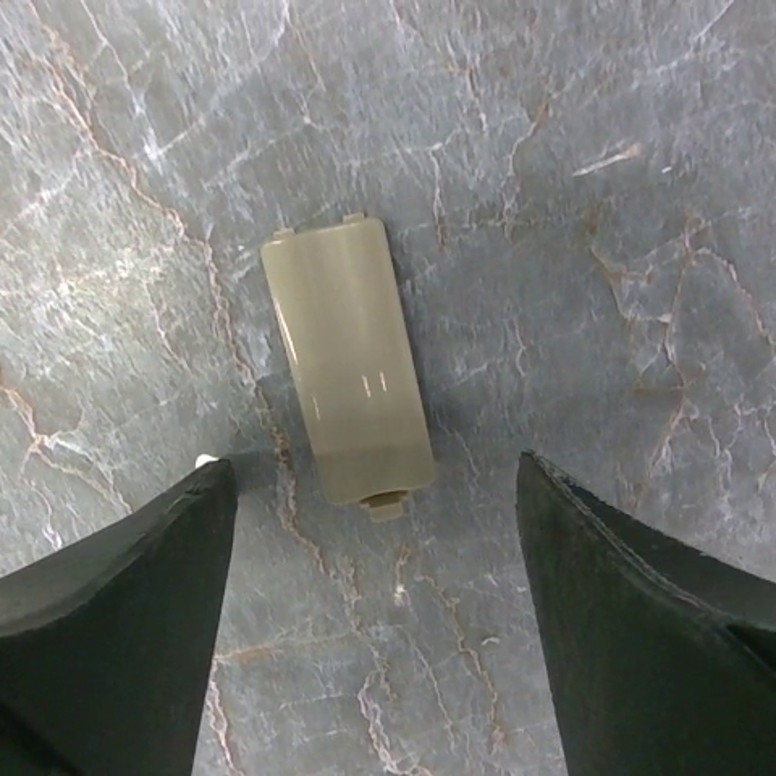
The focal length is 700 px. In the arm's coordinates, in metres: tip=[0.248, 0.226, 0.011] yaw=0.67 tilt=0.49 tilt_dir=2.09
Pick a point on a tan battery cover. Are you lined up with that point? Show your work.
Tan battery cover: at (346, 354)
Where the gripper would land: (374, 470)
Error right in the image: about -0.004 m
Error up in the image: about 0.027 m
Image right, in the arm's axes = (cos(yaw), sin(yaw)) = (cos(0.67), sin(0.67)) = (0.784, 0.621)
Image up, in the arm's axes = (-sin(yaw), cos(yaw)) = (-0.621, 0.784)
Move = error right * image right + error up * image up = -0.004 * (0.784, 0.621) + 0.027 * (-0.621, 0.784) = (-0.020, 0.019) m
Goal = tip + move = (0.248, 0.226) + (-0.020, 0.019) = (0.228, 0.245) m
Length of the move = sqrt((-0.020)^2 + 0.019^2) = 0.028 m
Lined up (within 0.02 m)? 0.028 >= 0.02, so no
